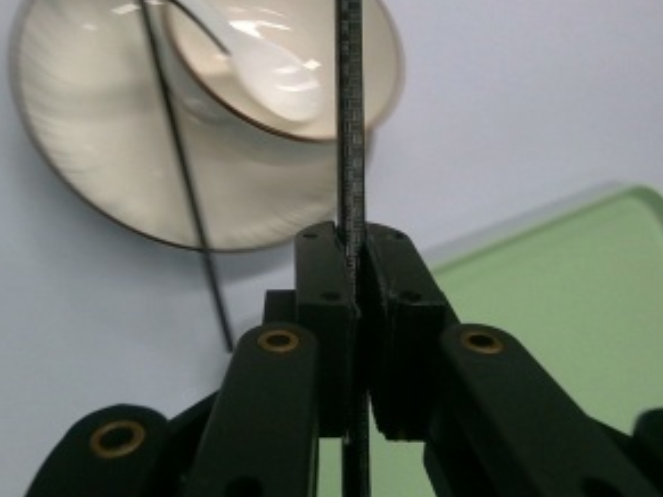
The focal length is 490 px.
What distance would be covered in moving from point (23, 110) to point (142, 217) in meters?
0.068

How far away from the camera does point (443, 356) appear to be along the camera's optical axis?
7.3cm

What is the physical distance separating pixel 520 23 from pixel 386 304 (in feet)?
1.360

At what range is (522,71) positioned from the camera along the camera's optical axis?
400 millimetres

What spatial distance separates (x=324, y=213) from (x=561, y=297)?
7.18 inches

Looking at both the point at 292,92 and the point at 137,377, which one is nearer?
the point at 137,377

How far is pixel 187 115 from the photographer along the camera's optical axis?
0.866 ft

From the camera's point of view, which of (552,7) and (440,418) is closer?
(440,418)

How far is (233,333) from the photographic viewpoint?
0.246 m

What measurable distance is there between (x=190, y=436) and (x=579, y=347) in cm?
32.6

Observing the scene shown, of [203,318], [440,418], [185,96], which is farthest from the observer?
[203,318]

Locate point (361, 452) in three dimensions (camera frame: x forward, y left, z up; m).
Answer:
(0.089, -0.005, -0.037)

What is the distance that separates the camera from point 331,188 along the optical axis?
270mm

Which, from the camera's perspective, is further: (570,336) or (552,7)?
(552,7)

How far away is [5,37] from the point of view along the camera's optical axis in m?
0.243

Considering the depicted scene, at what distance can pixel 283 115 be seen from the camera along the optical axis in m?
0.256

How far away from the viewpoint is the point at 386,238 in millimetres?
101

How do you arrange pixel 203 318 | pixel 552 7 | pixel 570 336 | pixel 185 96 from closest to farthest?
pixel 185 96 < pixel 203 318 < pixel 570 336 < pixel 552 7

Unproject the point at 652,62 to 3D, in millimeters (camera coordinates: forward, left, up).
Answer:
(473, -293, 170)

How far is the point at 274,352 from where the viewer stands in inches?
2.75

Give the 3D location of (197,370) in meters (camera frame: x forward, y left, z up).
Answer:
(0.234, 0.065, -0.059)

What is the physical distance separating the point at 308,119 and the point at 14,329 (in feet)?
0.573

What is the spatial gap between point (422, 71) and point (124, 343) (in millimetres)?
267
